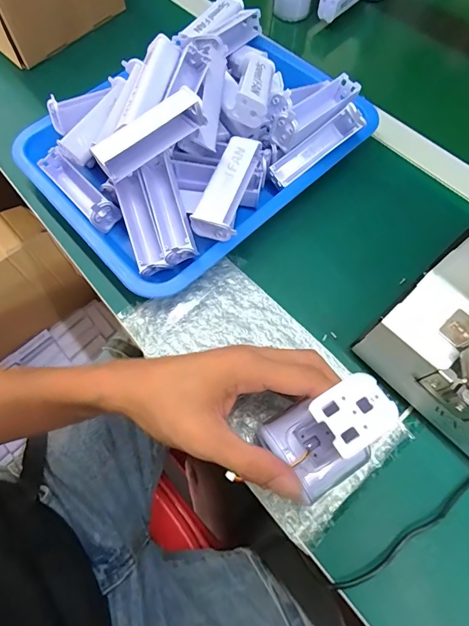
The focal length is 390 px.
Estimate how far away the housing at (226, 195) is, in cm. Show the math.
Opposite edges: (240, 136), (208, 238)
Real span ≈ 9.9 cm
Apparent span = √((240 − 208)² + (238 − 136)²) = 107 px
Distance from the camera = focal length × real span / apparent span = 390 × 9.9 / 107 = 36.1 cm
